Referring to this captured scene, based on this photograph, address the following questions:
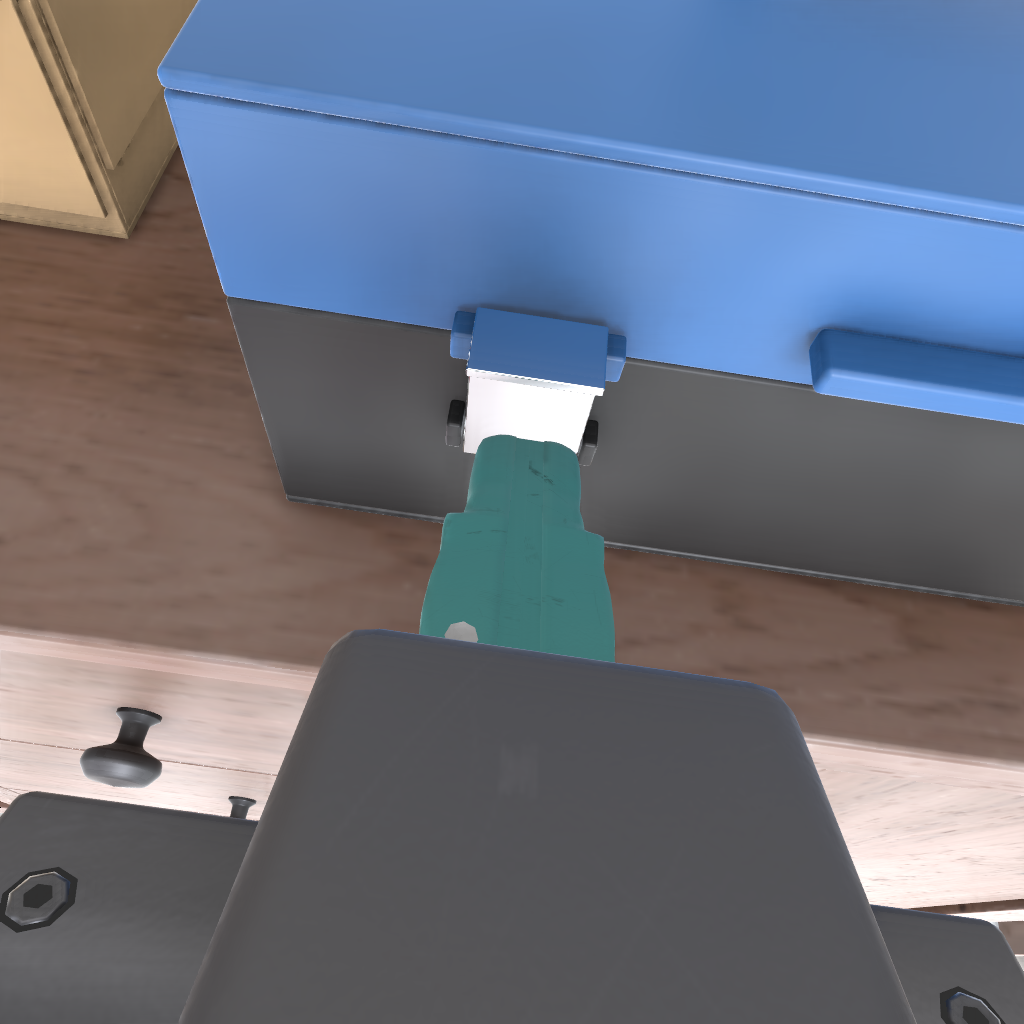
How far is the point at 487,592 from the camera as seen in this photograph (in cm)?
11.0

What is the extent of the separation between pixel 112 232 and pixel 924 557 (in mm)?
331

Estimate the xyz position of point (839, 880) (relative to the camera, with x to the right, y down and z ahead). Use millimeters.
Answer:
(16, 19, 38)

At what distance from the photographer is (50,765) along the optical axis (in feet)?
1.71

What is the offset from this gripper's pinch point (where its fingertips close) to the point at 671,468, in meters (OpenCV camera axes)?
(0.043, -0.004, 0.052)

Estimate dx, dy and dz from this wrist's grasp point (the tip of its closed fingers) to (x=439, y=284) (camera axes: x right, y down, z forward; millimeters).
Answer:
(-19, -42, 1)

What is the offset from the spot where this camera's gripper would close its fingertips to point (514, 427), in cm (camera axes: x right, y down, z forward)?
(-0.2, -1.3, 2.4)

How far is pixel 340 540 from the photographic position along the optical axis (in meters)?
0.26

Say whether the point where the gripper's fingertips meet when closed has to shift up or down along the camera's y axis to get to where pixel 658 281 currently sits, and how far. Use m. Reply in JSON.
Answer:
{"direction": "up", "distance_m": 0.040}

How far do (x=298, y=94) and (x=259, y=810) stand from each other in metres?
0.59

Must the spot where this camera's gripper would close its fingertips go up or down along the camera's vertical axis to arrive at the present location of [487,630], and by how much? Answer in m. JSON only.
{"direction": "down", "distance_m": 0.024}

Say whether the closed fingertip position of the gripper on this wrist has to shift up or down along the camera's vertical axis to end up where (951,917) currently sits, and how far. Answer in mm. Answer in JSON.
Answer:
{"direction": "down", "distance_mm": 42}

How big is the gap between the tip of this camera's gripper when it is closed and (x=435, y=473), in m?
0.07

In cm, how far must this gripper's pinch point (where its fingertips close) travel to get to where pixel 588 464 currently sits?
4.3

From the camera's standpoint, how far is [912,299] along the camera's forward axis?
159mm

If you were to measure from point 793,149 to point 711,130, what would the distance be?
15 millimetres

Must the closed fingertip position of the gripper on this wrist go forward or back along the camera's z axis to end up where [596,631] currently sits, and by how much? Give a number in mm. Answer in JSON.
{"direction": "back", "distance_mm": 62}

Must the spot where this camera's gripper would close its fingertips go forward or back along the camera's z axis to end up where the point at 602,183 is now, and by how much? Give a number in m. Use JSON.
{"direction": "back", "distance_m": 0.025}

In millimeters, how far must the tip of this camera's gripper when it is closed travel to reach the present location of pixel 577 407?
26

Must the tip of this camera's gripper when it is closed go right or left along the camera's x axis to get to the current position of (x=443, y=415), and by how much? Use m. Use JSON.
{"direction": "left", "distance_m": 0.022}
